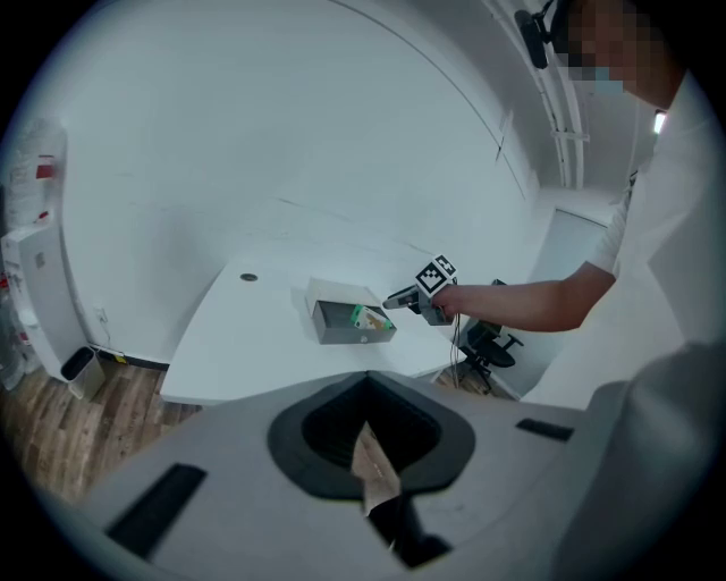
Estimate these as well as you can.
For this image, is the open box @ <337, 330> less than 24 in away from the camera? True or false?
True
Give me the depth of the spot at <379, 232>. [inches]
33.4
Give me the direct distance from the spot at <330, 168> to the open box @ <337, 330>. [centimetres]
63.5
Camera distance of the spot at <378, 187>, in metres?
0.732
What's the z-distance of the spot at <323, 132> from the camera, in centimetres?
52.7
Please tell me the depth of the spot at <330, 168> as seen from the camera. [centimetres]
61.2
